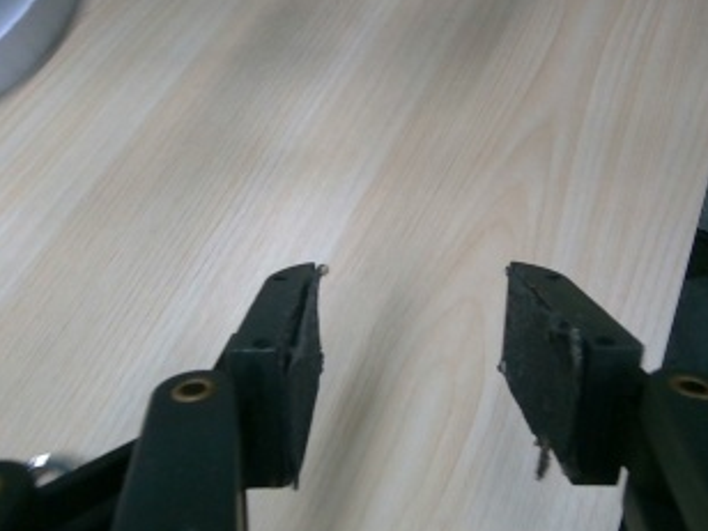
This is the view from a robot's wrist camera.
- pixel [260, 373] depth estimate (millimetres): 71
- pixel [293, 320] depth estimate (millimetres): 81
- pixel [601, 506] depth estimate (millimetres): 138
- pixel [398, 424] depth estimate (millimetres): 145
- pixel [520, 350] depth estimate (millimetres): 93
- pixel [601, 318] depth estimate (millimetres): 77
